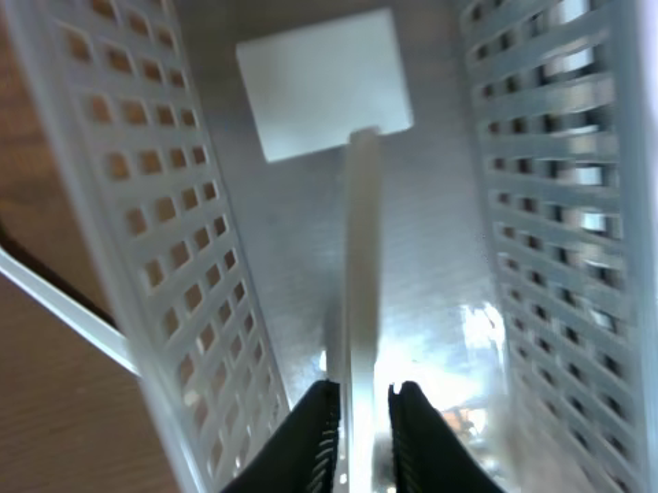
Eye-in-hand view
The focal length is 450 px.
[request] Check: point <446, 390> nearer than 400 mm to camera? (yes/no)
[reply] yes
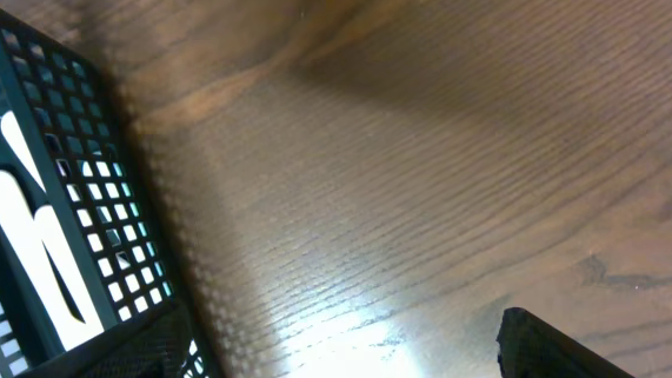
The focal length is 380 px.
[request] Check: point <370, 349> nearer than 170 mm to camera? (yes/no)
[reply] no
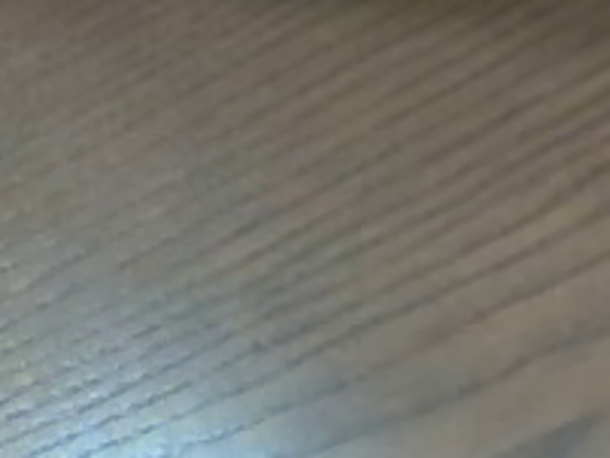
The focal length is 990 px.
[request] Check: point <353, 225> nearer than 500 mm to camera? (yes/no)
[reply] yes
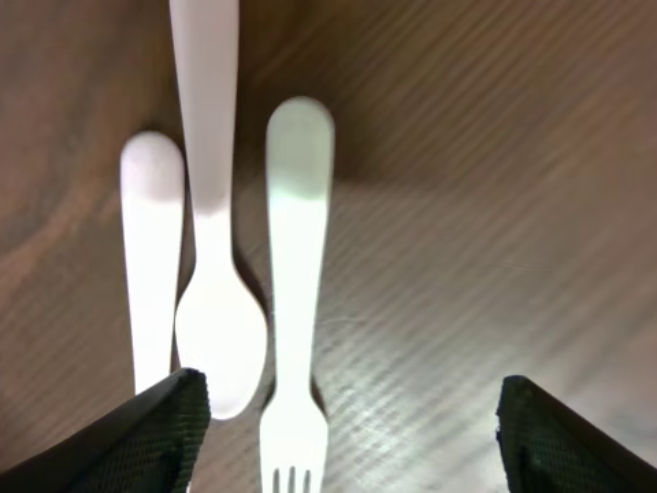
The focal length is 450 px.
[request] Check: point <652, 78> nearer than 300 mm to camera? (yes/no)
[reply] yes
